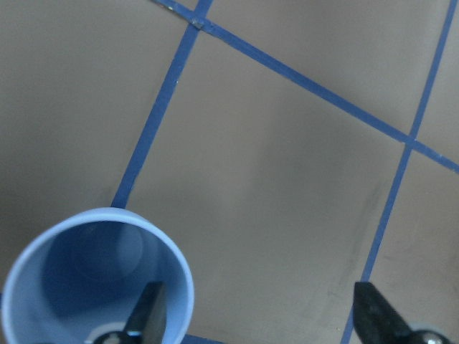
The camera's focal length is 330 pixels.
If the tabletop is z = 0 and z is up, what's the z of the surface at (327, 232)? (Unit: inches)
Its height is 0.0 inches.
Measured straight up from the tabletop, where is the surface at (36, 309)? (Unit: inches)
Its height is 3.5 inches.
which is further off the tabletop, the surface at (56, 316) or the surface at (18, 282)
It's the surface at (18, 282).
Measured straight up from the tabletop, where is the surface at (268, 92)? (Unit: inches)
It's 0.0 inches up.
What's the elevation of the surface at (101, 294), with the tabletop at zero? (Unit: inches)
Its height is 1.3 inches.
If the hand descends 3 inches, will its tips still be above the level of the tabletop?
yep
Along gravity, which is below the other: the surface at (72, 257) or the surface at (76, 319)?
The surface at (72, 257) is lower.
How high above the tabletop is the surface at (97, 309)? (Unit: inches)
It's 2.0 inches up.
